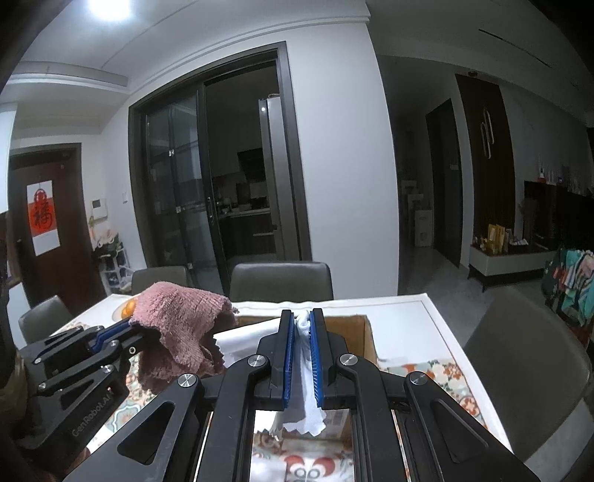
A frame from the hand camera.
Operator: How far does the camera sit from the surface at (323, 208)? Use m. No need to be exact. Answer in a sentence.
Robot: That's 1.4m.
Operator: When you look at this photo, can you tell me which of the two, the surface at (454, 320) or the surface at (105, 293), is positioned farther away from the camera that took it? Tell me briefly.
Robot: The surface at (105, 293), by depth.
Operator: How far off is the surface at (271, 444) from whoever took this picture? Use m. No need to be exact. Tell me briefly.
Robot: Approximately 0.3m.
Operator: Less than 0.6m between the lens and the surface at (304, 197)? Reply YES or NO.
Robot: NO
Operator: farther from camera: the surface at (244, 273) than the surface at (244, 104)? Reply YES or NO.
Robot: NO
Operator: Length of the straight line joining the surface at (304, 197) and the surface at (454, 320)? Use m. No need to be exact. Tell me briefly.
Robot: Somewhere around 1.5m.
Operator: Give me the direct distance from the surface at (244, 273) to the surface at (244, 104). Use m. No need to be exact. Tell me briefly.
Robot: About 2.7m.
